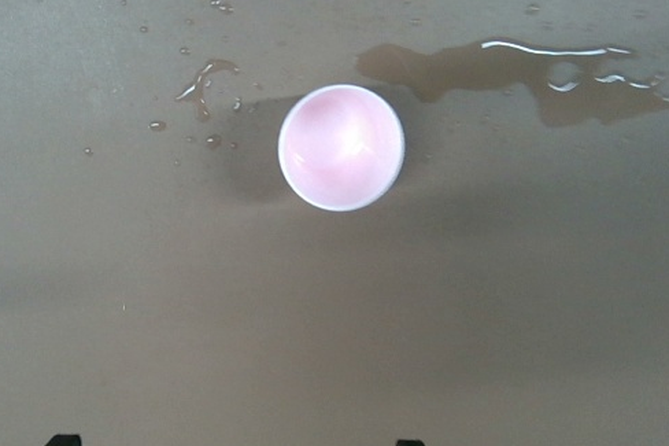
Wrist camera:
Prompt: how far away is the small round light-pink plastic cup located at (x=340, y=142) from the camera in this shot
[centimetres] Just the number.
Response: 36

Prompt: The small round light-pink plastic cup located at (x=340, y=142) — how wide is it in reality, in centimetres? Just the number.
Response: 8

Prompt: the depth at the puddle located at (x=565, y=80), in centimetres? Just the number.
Response: 40

